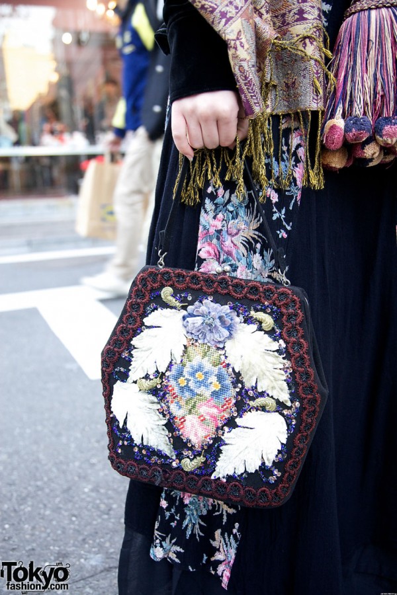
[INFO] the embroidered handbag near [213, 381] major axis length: 1.2 ft
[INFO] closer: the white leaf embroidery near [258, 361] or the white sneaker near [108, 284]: the white leaf embroidery
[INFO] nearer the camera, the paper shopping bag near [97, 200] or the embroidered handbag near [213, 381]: the embroidered handbag
